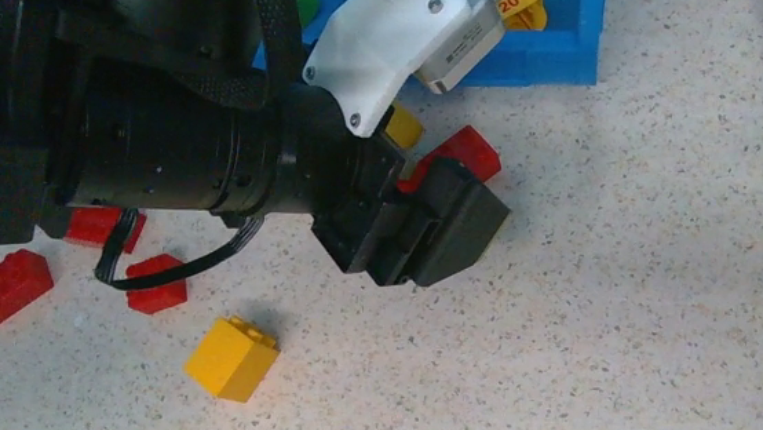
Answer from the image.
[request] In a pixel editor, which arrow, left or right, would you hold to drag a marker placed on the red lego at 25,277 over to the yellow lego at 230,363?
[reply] right
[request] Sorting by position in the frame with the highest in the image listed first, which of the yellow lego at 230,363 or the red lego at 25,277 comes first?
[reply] the red lego
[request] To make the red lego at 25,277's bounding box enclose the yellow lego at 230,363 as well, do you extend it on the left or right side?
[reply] right
